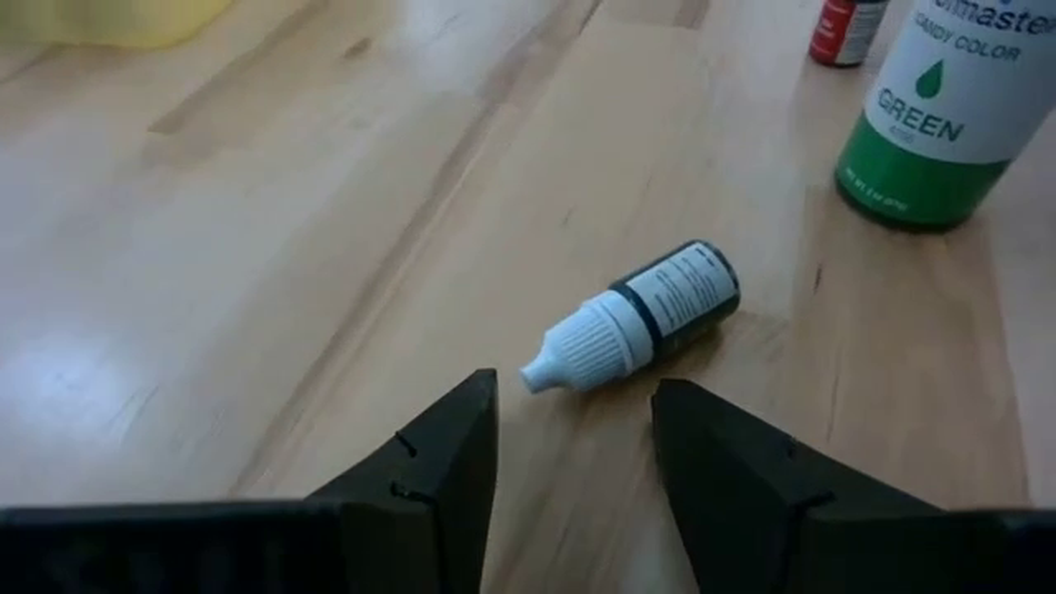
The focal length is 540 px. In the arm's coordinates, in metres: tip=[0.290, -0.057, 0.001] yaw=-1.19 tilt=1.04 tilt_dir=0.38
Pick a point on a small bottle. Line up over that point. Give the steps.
Small bottle: pixel (657, 307)
Where the gripper would land: (582, 395)
Error right in the image ≈ 0.015 m
Error up in the image ≈ 0.012 m
Image right, in the arm's axes = (cos(yaw), sin(yaw)) = (cos(-1.19), sin(-1.19)) = (0.372, -0.928)
Image up, in the arm's axes = (-sin(yaw), cos(yaw)) = (0.928, 0.372)
Move = error right · image right + error up · image up = 0.015 · (0.372, -0.928) + 0.012 · (0.928, 0.372) = (0.017, -0.009) m
Target = tip + move = (0.290, -0.057) + (0.017, -0.009) = (0.307, -0.066) m
Length of the move = √(0.017² + (-0.009)²) = 0.019 m
Lined up to begin with (within 0.02 m)? 0.019 < 0.02, so yes
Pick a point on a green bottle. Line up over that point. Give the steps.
Green bottle: pixel (962, 96)
Where the gripper would land: (582, 395)
Error right in the image ≈ 0.077 m
Error up in the image ≈ 0.045 m
Image right, in the arm's axes = (cos(yaw), sin(yaw)) = (cos(-1.19), sin(-1.19)) = (0.372, -0.928)
Image up, in the arm's axes = (-sin(yaw), cos(yaw)) = (0.928, 0.372)
Move = error right · image right + error up · image up = 0.077 · (0.372, -0.928) + 0.045 · (0.928, 0.372) = (0.070, -0.055) m
Target = tip + move = (0.290, -0.057) + (0.070, -0.055) = (0.360, -0.112) m
Length of the move = √(0.070² + (-0.055)²) = 0.089 m
Lined up to begin with (within 0.02 m)? 0.089 ≥ 0.02, so no
